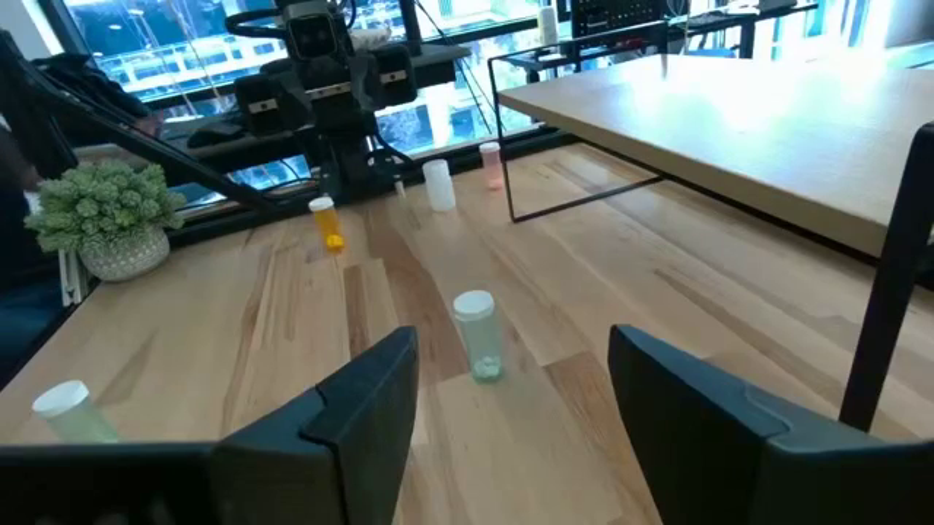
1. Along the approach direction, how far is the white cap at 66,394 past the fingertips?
Roughly 0.151 m
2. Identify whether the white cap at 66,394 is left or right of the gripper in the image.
Left
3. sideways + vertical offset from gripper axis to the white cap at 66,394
0.272 m left, 0.127 m down
